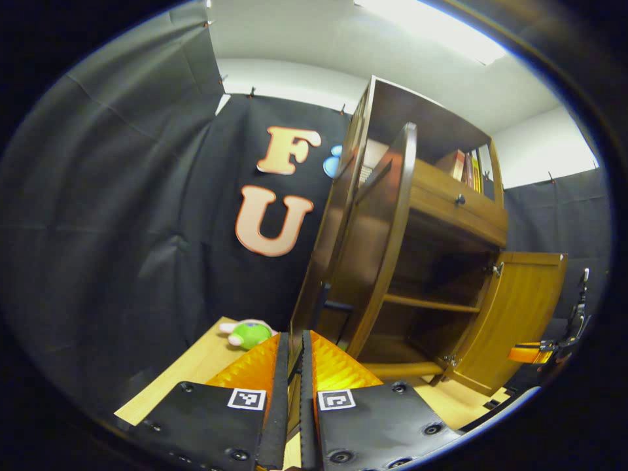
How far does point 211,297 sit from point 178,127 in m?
0.944

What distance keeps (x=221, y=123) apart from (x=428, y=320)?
4.962 feet

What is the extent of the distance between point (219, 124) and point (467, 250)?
1.339 meters

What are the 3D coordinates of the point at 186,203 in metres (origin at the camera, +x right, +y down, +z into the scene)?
(-0.580, -0.169, 0.823)

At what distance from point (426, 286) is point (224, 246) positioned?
982mm

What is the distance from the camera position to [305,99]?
1081 millimetres

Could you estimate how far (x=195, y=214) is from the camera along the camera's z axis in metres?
0.865

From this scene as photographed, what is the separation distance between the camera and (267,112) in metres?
1.002

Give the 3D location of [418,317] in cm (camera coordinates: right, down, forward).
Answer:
(50.0, 42.9, 82.3)

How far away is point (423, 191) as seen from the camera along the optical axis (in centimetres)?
44.4

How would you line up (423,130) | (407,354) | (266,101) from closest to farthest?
(407,354)
(423,130)
(266,101)

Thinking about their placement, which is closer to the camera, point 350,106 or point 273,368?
point 273,368

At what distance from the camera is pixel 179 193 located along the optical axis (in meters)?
0.775

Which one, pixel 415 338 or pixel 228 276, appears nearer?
pixel 415 338

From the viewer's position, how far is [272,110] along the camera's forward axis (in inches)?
39.75

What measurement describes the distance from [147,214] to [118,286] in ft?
1.061

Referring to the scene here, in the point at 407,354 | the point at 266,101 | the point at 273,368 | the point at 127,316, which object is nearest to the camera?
the point at 273,368

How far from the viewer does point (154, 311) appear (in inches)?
25.12

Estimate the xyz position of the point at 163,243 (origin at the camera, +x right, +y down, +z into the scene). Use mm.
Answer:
(-622, 34, 709)

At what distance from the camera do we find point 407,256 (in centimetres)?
82.8

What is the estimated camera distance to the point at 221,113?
3.013 ft

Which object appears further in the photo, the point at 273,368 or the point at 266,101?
the point at 266,101

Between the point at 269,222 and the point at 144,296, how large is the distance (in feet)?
2.188
